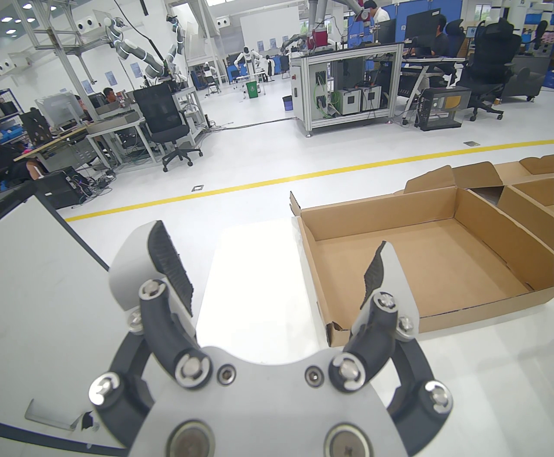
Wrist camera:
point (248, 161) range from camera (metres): 2.66
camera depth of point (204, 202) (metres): 2.04
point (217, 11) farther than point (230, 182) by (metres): 2.89
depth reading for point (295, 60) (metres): 2.61
